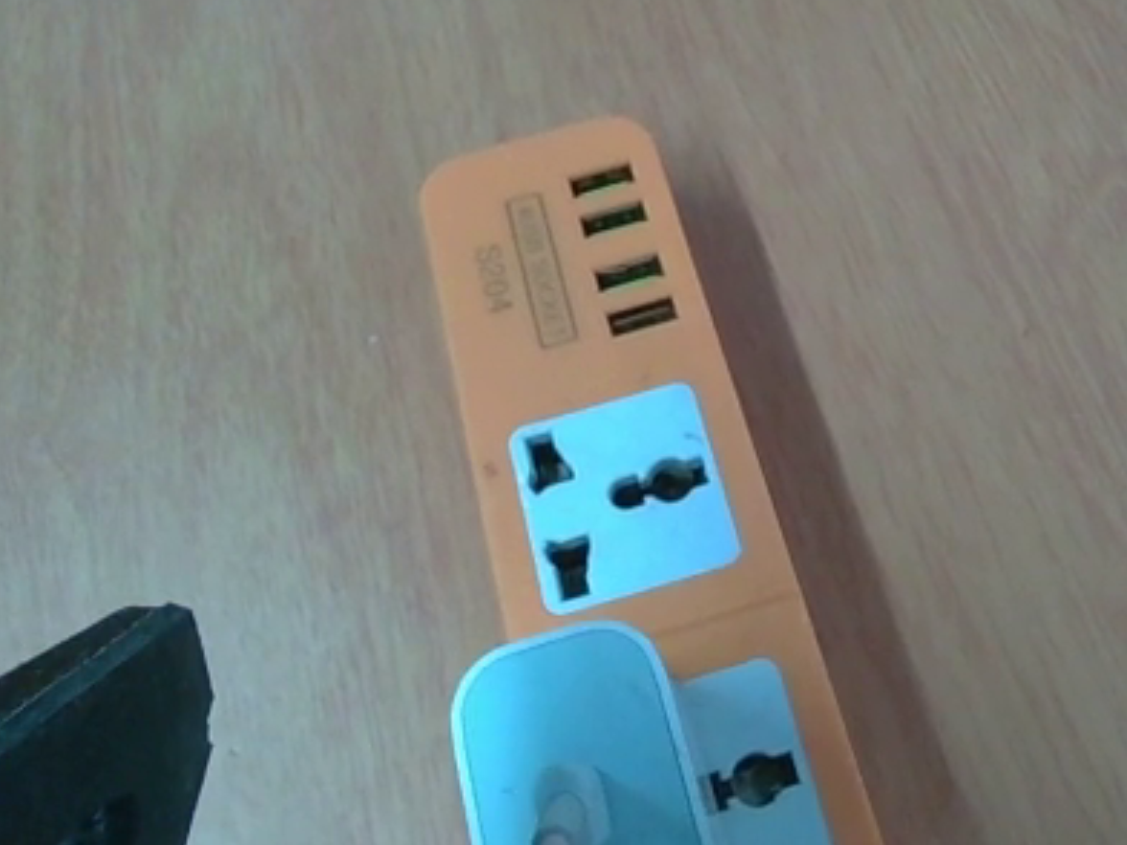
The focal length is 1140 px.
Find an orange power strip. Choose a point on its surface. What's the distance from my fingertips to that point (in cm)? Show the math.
Where the fingertips would meet: at (700, 668), depth ≈ 9.5 cm
Orange power strip: at (564, 274), depth ≈ 21.4 cm
Ahead = object depth − fingertip depth = 21.4 − 9.5 = 11.9 cm
Right of the fingertips ≈ -2.5 cm
Down from the fingertips ≈ -3.3 cm
Total distance = √(ahead² + right² + down²) = √(11.9² + (-2.5)² + (-3.3)²) = 12.6 cm
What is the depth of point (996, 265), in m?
0.245
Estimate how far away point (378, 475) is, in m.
0.229
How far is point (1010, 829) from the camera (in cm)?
19.4
